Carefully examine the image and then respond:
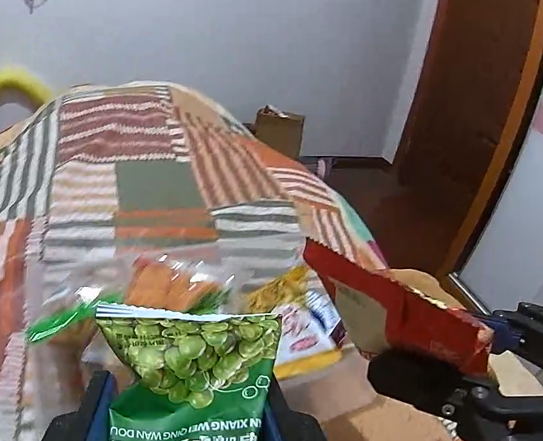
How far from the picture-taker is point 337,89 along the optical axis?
205.4 centimetres

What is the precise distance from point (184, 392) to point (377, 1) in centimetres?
224.5

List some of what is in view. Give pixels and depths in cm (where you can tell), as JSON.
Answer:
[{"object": "red snack bag", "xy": [396, 311], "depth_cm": 12.8}, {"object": "wooden door", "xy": [499, 30]}, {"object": "patchwork striped bedspread", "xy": [134, 177], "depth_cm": 50.7}]

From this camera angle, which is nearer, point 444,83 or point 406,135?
point 444,83

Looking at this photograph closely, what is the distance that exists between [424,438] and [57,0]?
157.0cm

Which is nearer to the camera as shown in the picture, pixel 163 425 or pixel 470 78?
pixel 163 425

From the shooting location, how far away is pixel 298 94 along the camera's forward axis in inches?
76.44

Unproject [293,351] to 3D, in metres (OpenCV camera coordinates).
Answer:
(0.016, 0.086, 0.253)

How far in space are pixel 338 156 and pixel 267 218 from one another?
1.920 meters

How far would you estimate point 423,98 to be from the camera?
86.12 inches

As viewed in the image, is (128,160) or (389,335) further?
(128,160)

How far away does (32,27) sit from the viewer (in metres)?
1.119

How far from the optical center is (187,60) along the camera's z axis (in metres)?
1.543

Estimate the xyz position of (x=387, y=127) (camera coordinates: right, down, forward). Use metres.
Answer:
(0.762, -0.610, 2.431)

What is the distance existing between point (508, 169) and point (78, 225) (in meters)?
1.379

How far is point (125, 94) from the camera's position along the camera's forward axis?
0.660 m

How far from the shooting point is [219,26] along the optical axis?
1.531 meters

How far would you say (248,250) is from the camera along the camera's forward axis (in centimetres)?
46.2
